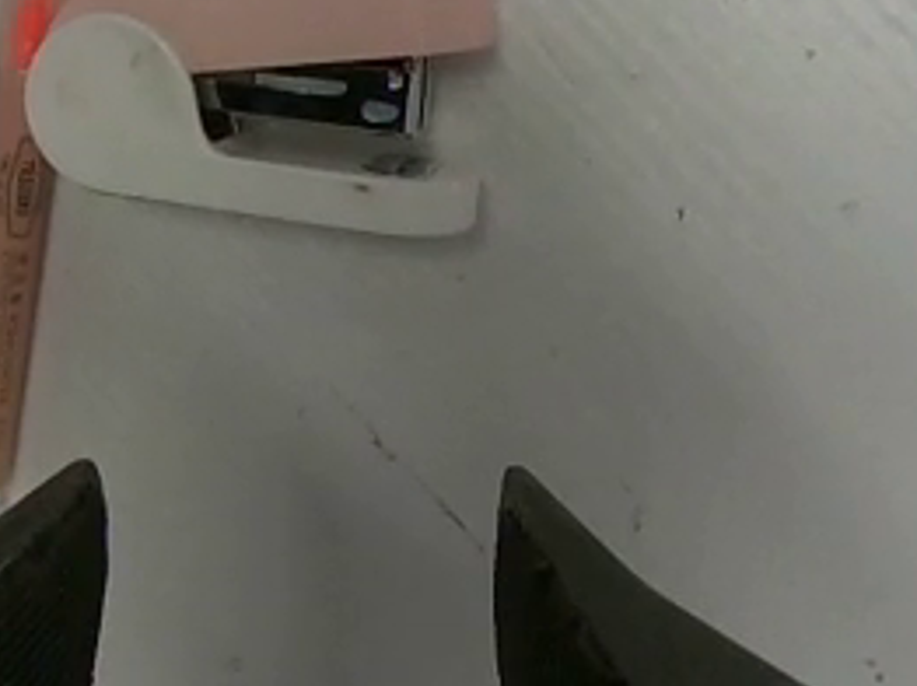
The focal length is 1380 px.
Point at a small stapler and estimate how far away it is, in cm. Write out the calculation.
Pixel: (257, 85)
Edge pixels: (29, 87), (428, 87)
Span in pixels = 428 - 29 = 399 px
Physical span ≈ 5.8 cm
Depth = focal length · physical span / span in pixels = 1380 · 5.8 / 399 = 20.1 cm
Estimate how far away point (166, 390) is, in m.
0.24
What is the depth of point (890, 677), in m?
0.22
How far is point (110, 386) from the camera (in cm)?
24.0
